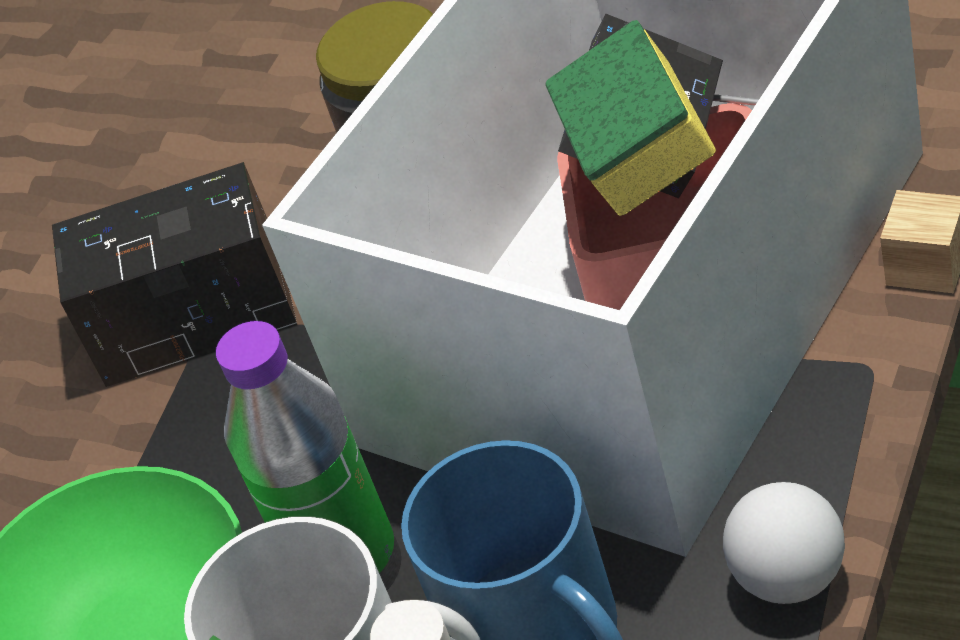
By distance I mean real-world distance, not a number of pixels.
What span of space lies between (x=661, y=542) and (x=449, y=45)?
0.925ft

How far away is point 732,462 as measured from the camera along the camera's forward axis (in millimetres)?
1035

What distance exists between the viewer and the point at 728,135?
1.15 m

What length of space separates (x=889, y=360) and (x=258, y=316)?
1.163ft

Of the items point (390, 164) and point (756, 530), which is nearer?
point (756, 530)

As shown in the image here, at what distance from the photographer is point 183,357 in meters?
1.18

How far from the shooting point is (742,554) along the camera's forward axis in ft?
3.12

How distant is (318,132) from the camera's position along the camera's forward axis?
1.30 metres

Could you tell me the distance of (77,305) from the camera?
1138mm

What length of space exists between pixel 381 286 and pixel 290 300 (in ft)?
0.73

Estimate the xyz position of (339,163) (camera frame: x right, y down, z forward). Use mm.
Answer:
(-70, -77, 1021)

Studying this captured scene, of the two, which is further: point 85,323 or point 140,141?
point 140,141

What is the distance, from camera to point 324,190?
101.6cm

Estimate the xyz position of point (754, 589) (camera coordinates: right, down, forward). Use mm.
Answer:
(127, 125, 958)

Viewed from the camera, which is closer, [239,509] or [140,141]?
[239,509]

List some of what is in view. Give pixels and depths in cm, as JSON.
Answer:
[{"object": "sponge", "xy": [628, 118], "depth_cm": 100.8}, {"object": "bottle", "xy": [298, 443], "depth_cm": 95.0}]

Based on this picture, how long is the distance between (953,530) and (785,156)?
0.97m

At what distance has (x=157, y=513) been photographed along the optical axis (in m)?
1.08
